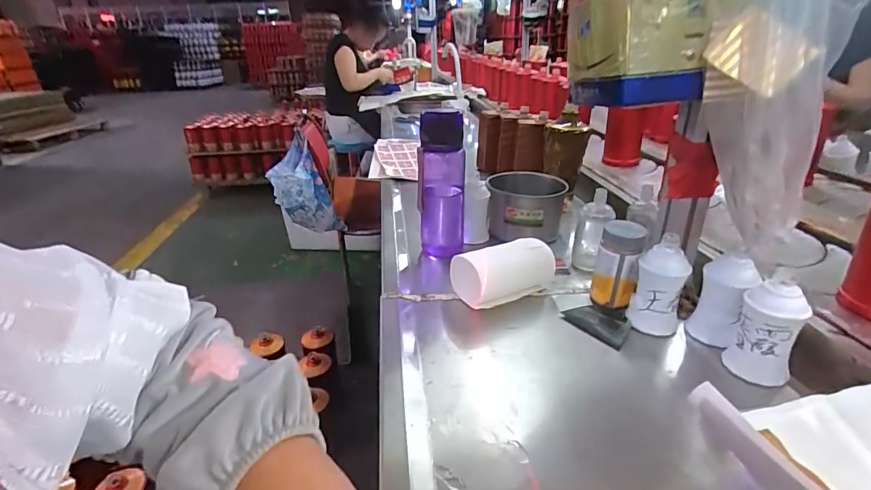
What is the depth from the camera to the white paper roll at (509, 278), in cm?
62.0
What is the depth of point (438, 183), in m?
0.685
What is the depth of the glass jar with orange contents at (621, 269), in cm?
58.5
